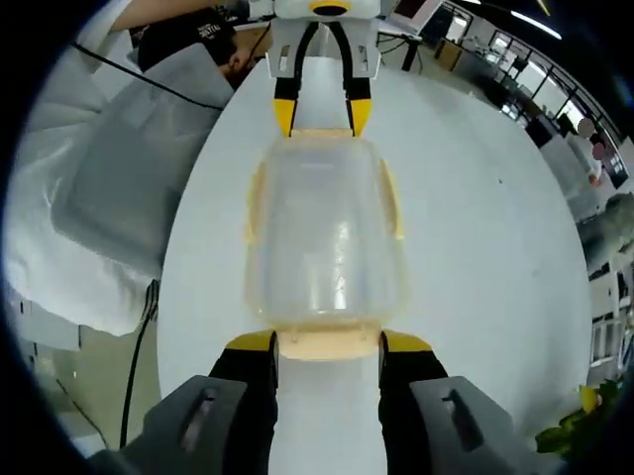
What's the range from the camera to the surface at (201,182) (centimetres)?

Approx. 25.5 centimeters.

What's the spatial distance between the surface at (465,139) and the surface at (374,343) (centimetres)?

Approx. 50.6 centimeters.

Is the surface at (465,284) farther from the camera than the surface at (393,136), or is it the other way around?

The surface at (393,136).

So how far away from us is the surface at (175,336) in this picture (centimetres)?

Approx. 17.6 centimeters.

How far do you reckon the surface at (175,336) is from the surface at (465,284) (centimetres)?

Approx. 36.7 centimeters.

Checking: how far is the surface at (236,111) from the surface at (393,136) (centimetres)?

Approx. 30.5 centimeters.

